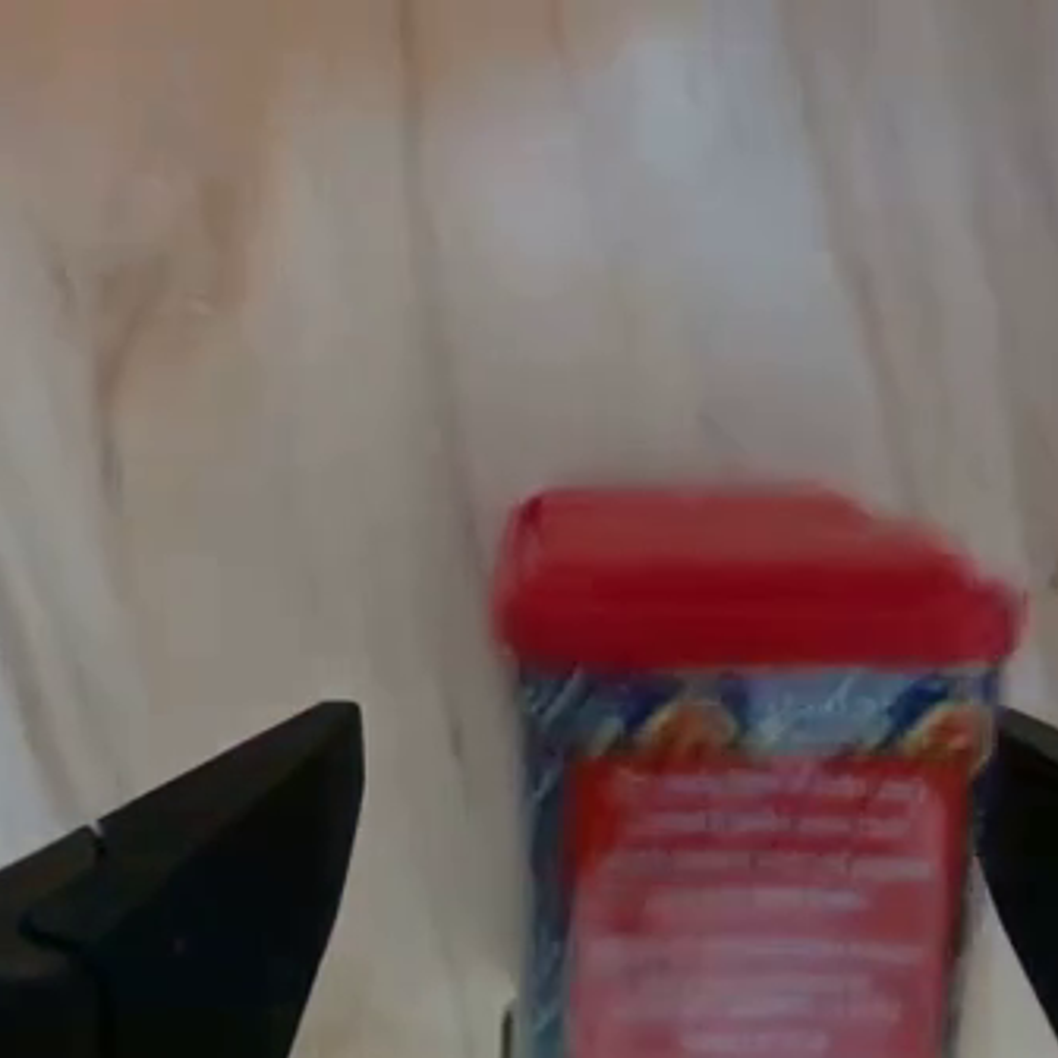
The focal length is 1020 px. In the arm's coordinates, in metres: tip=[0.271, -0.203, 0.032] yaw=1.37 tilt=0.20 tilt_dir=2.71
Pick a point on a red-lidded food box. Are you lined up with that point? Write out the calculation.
Red-lidded food box: at (750, 804)
Spot straight below the gripper: (671, 744)
Offset right in the picture ≈ 0.004 m
Offset up in the picture ≈ 0.001 m
Picture right, in the arm's axes = (cos(yaw), sin(yaw)) = (cos(1.37), sin(1.37)) = (0.199, 0.980)
Picture up, in the arm's axes = (-sin(yaw), cos(yaw)) = (-0.980, 0.199)
Move = offset right · picture right + offset up · picture up = 0.004 · (0.199, 0.980) + 0.001 · (-0.980, 0.199) = (0.000, 0.004) m
New position = tip + move = (0.271, -0.203) + (0.000, 0.004) = (0.271, -0.199) m
Length of the move = √(0.000² + 0.004²) = 0.004 m
Lined up (within 0.02 m)? 0.004 < 0.02, so yes
